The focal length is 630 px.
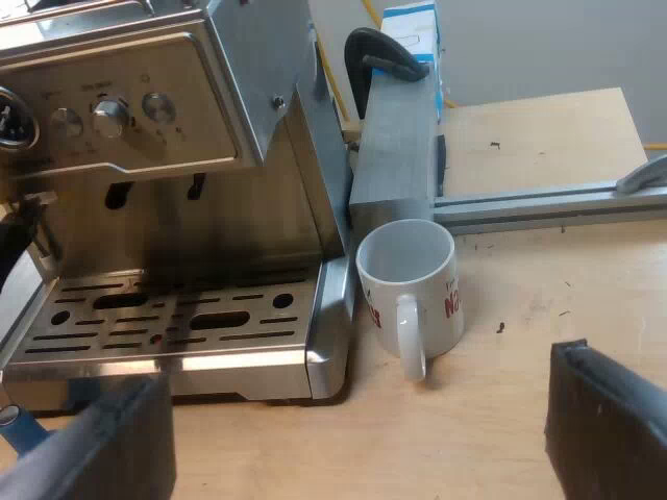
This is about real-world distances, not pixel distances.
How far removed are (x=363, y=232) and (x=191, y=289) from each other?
6.82 inches

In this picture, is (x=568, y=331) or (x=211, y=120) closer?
(x=211, y=120)

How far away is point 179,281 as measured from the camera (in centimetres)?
61.3

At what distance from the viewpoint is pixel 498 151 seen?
764 millimetres

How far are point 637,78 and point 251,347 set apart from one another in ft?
3.54

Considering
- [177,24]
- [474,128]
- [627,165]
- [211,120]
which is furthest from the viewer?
[474,128]

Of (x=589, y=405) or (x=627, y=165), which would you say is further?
(x=627, y=165)

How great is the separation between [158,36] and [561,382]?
1.050 feet

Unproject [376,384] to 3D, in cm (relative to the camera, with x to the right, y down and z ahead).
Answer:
(2.9, 10.5, 54.2)

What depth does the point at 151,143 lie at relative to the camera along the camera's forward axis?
0.40 meters

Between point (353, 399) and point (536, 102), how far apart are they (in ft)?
1.64

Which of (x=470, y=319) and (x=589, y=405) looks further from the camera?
(x=470, y=319)

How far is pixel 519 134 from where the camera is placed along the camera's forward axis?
0.78m

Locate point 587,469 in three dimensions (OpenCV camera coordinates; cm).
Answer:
(3.6, 3.1, 9.6)

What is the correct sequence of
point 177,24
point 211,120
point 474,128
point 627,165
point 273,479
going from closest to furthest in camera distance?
point 177,24, point 211,120, point 273,479, point 627,165, point 474,128

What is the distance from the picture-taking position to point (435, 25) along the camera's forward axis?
89.6cm

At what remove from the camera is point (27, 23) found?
40.0 cm

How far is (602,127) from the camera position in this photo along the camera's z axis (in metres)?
0.76

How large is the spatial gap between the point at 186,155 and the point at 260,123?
0.05m

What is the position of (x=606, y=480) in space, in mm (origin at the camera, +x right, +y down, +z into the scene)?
(37, 31, 90)

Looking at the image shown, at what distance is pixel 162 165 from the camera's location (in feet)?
1.36

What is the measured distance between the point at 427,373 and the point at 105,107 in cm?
32.4

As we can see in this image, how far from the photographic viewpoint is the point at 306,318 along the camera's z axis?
538mm
